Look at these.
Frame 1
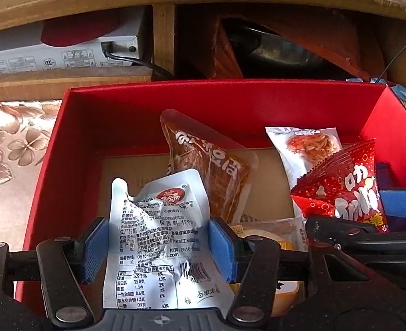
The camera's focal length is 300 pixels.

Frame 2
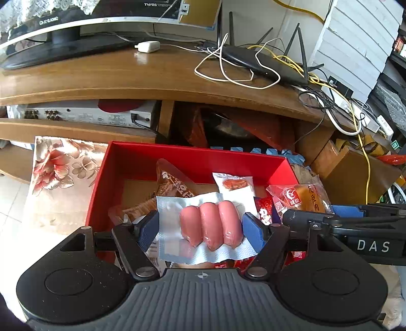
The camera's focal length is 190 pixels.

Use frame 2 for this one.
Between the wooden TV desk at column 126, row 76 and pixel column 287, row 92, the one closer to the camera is the wooden TV desk at column 126, row 76.
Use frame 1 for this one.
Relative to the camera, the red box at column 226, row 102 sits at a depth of 23 centimeters.
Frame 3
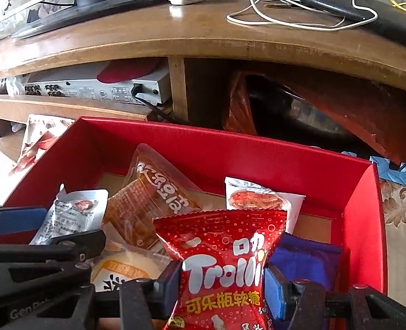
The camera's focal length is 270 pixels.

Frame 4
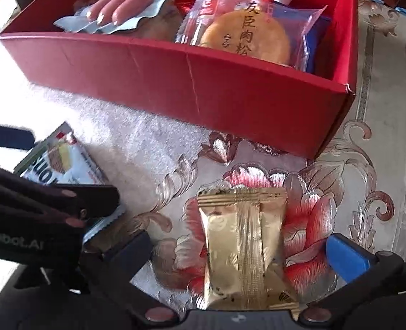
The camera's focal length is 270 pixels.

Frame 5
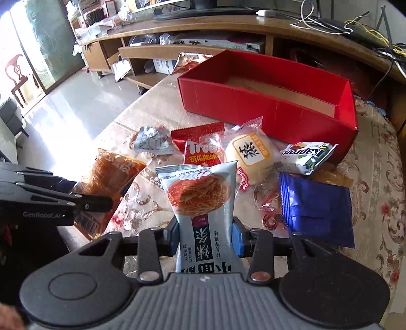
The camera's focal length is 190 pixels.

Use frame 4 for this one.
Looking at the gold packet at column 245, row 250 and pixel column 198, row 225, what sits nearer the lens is the gold packet at column 245, row 250.
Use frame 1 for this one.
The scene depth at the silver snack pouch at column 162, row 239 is 14 centimeters.
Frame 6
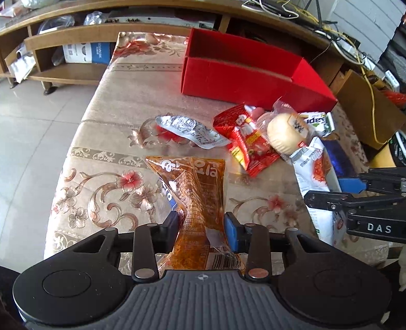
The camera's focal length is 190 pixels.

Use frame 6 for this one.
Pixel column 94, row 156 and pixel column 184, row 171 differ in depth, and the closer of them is pixel column 184, row 171.
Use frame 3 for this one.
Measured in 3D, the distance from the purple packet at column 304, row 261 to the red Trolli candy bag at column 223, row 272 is 7 centimeters.
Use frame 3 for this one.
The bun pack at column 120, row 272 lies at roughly 16 centimeters from the camera.
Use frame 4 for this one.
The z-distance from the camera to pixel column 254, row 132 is 16 centimeters.
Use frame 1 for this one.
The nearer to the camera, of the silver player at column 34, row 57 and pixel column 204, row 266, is pixel column 204, row 266.
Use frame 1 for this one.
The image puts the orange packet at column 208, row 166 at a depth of 22 centimeters.
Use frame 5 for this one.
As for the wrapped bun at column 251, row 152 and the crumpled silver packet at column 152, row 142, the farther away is the crumpled silver packet.
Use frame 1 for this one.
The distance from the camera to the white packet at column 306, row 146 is 23 centimeters.
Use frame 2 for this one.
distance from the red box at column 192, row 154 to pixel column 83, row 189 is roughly 18 centimeters
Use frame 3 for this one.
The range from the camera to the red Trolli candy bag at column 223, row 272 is 13 centimeters.
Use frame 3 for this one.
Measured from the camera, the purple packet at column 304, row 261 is 17 centimeters away.
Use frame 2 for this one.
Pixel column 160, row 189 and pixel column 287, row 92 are 33 centimeters apart.
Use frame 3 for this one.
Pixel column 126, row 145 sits 26 centimeters from the camera.
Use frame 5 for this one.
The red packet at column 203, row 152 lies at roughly 25 centimeters from the camera.
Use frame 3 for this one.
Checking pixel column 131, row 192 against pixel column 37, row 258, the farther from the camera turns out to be pixel column 131, row 192.
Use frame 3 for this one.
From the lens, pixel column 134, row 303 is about 7 centimeters away.
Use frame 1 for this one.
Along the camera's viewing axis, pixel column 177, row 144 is 22 centimeters out.
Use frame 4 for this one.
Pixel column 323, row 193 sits 15 centimeters from the camera.
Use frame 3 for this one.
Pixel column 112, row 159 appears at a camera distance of 28 centimeters.
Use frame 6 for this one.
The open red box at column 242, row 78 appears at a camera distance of 27 centimeters.
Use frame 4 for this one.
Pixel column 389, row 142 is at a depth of 16 centimeters.
